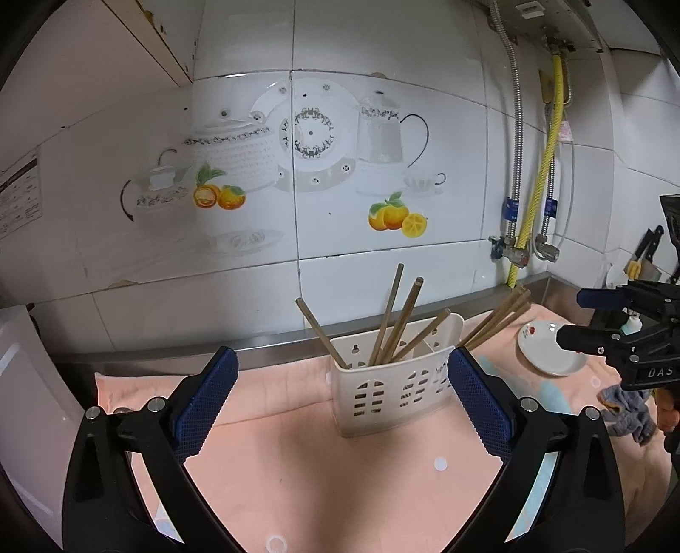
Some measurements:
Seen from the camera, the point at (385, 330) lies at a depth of 12.9 in.
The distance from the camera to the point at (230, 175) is 10.8 in.
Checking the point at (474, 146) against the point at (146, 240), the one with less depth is the point at (146, 240).
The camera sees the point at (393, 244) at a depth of 15.0 in.
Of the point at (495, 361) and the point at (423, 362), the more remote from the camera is the point at (495, 361).
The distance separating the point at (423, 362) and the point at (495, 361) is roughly 10.8 in.
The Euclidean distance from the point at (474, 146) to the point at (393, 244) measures 8.8 in.
